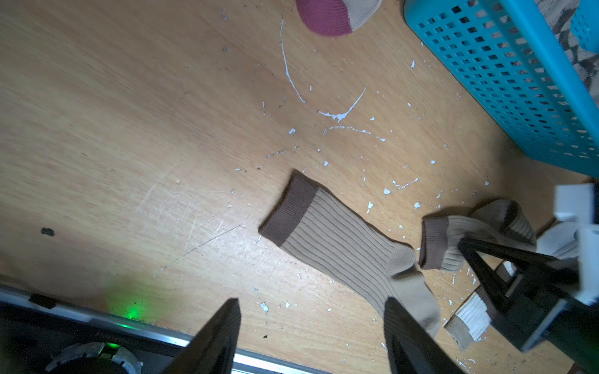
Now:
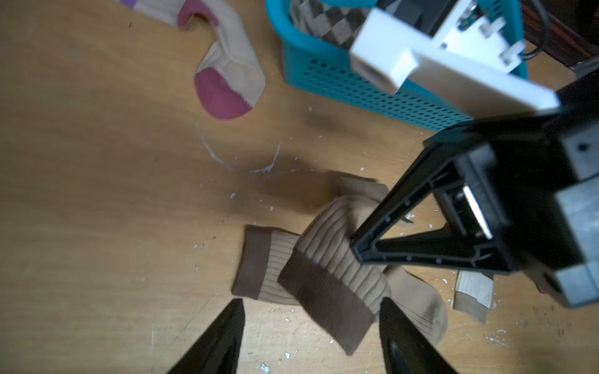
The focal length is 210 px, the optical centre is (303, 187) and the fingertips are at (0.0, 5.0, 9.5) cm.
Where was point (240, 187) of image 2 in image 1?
[303, 125]
